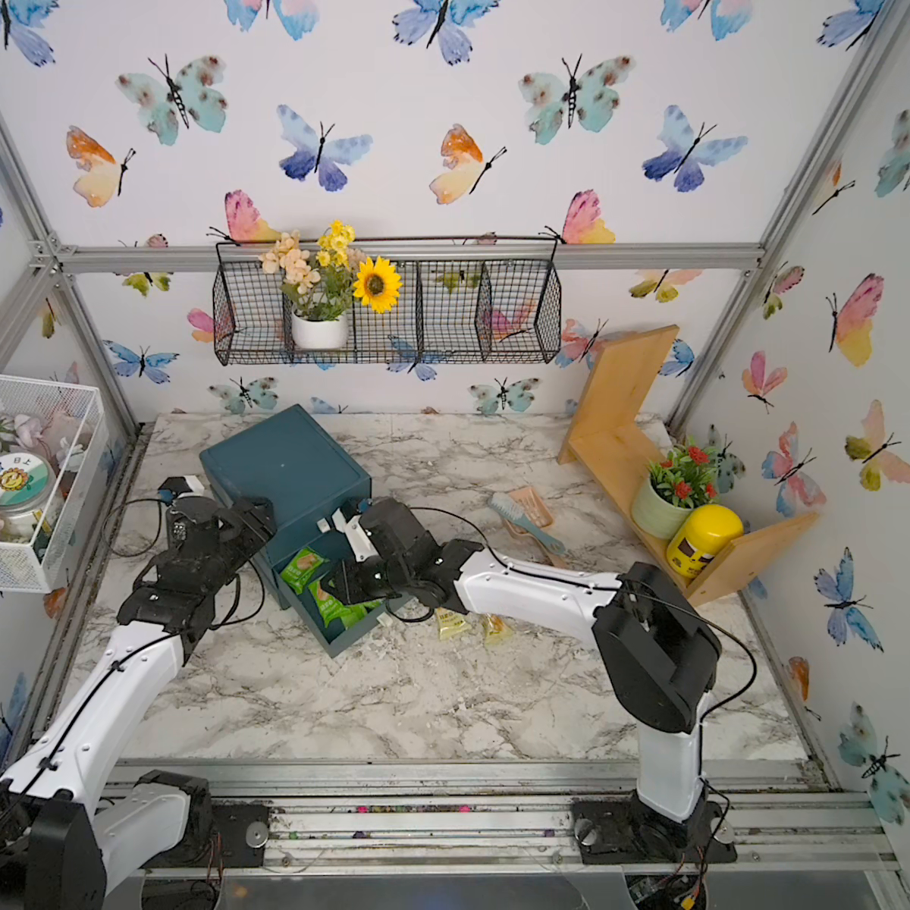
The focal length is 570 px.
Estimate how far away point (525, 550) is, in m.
1.033
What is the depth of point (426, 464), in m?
1.160
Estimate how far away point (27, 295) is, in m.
0.871
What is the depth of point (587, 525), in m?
1.071
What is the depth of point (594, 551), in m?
1.034
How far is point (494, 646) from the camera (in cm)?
92.3
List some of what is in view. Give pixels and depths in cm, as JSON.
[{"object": "wooden zigzag shelf", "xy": [604, 437], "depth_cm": 110.2}, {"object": "round green tin", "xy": [16, 479], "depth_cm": 66.7}, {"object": "white pot with flowers", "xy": [330, 331], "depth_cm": 94.2}]
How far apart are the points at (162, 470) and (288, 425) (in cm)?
38.3
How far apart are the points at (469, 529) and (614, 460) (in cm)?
30.4
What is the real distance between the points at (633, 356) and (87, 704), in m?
0.918
